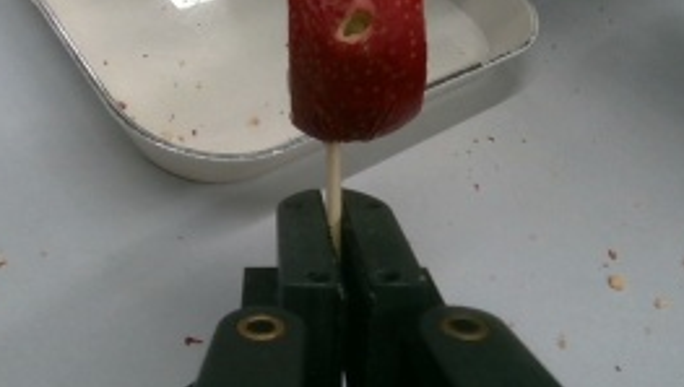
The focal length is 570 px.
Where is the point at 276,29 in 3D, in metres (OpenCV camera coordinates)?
(-0.021, -0.052, 0.180)

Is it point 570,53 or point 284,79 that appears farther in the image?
point 570,53

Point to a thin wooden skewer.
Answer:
(334, 172)

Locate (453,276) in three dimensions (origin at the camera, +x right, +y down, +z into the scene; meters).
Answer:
(0.028, 0.021, 0.148)

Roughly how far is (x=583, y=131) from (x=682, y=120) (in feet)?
0.153

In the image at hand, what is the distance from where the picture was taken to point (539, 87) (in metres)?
0.207

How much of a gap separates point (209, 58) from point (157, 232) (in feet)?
0.198

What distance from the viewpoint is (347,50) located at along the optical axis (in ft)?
0.250

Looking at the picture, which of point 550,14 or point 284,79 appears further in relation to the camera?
point 550,14

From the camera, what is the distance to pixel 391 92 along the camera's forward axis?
0.264 ft

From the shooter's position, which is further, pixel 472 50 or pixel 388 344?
pixel 472 50

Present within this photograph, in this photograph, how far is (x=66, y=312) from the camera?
4.39 inches

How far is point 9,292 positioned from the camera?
0.110 m

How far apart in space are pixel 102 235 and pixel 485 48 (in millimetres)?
146

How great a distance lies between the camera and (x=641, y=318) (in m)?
0.158

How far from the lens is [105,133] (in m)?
0.141

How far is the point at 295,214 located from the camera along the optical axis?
9.4cm

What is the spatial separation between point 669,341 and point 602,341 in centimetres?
2.0
